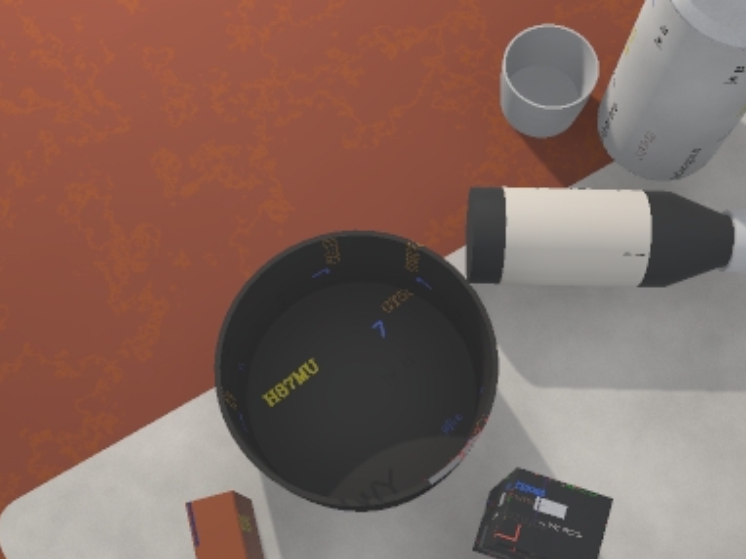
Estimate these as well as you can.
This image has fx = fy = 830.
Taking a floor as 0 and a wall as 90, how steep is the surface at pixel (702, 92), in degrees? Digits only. 90
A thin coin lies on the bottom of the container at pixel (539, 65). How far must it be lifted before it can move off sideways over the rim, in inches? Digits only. 1.2
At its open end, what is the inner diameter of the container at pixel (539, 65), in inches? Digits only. 1.8
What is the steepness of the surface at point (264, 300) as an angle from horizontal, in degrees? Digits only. 88
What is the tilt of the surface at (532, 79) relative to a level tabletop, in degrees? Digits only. 1
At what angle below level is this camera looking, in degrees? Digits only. 70
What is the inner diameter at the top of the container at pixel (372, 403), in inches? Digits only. 4.5
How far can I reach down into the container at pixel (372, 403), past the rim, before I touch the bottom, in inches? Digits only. 2.2
